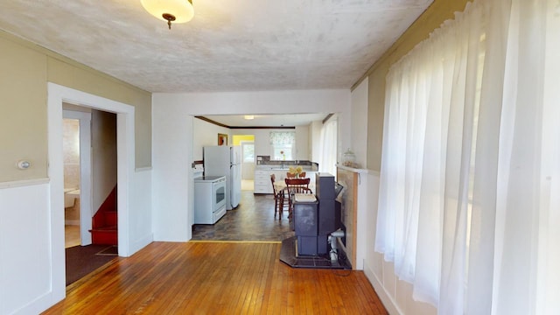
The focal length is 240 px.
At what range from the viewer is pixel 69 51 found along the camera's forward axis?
7.36 feet

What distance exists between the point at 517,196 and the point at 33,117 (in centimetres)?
323

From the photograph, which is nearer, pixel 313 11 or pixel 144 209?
pixel 313 11

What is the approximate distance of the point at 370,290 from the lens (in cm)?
253

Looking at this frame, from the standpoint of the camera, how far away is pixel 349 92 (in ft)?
11.6

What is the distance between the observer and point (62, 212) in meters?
2.35

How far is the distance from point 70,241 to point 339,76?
482 cm

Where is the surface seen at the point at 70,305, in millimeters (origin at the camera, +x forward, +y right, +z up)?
(2248, -1944, -1376)

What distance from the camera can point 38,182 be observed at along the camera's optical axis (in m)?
2.12

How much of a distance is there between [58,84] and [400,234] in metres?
3.33

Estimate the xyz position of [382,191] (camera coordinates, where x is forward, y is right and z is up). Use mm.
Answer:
(2113, 897, -294)

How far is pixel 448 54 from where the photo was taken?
4.29 feet

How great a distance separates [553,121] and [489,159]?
225 millimetres

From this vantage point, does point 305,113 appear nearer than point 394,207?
No

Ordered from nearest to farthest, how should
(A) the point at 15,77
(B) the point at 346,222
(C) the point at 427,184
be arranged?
(C) the point at 427,184, (A) the point at 15,77, (B) the point at 346,222

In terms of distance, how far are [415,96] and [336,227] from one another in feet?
7.25

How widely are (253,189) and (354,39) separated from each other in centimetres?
721

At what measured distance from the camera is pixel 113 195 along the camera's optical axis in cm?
401

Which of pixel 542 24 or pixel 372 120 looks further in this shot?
pixel 372 120

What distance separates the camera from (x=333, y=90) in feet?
11.7

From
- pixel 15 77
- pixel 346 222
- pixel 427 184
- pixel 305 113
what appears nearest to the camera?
pixel 427 184

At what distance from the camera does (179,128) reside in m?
3.79

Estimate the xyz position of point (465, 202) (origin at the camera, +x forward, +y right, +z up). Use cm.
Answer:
(109, 83, -20)
